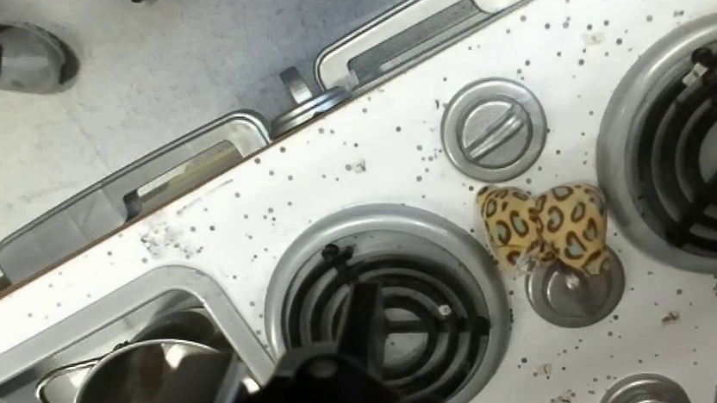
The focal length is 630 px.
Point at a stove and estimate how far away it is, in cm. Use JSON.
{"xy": [392, 244], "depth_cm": 33.3}
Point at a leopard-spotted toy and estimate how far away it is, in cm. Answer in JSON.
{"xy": [545, 227], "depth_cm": 30.4}
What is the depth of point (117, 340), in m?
0.372
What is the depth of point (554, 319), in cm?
34.9
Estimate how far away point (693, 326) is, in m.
0.352
